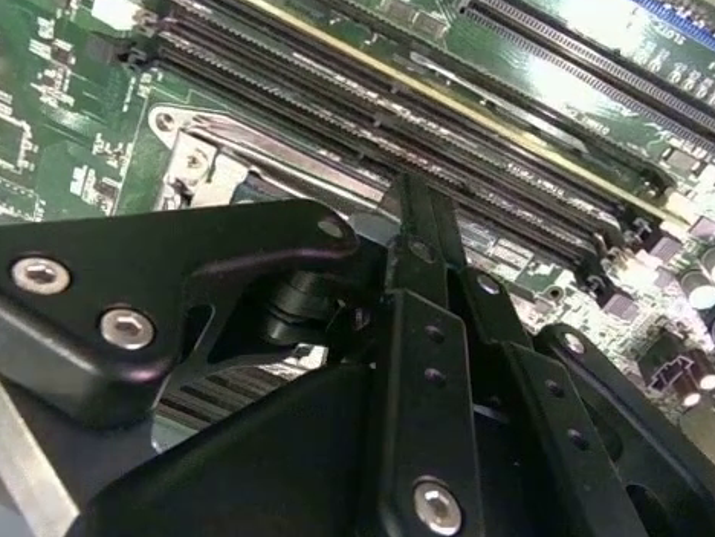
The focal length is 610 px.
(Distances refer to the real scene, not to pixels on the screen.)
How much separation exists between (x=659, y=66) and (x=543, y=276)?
6.8cm

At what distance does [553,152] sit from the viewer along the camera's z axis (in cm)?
16.1

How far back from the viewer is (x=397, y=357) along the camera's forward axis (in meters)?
0.086

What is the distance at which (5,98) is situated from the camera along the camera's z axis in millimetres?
176

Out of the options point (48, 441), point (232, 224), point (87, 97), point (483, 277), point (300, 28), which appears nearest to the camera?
point (48, 441)

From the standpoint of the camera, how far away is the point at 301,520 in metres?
0.066

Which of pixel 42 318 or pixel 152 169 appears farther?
pixel 152 169

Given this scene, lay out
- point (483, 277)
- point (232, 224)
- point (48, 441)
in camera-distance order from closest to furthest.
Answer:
point (48, 441), point (232, 224), point (483, 277)

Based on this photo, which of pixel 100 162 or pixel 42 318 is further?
pixel 100 162

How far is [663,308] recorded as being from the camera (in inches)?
7.29

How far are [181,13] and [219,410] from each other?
14.0cm

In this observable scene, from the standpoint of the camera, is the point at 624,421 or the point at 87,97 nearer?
the point at 624,421

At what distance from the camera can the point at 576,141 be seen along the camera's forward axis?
159 millimetres

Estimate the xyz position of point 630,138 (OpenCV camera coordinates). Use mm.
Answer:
(73, -35, 159)

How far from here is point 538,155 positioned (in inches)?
6.40

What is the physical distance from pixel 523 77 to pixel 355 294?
0.080 metres

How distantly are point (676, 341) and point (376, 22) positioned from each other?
0.132m

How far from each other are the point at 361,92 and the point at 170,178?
6.2cm

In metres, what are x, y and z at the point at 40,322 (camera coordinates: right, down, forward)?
(-0.035, 0.006, 0.068)

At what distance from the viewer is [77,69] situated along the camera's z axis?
169 mm

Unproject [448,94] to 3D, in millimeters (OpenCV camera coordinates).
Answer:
(24, -45, 155)

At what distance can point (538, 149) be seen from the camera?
0.530 feet

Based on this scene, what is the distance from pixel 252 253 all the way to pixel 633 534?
6.5 centimetres
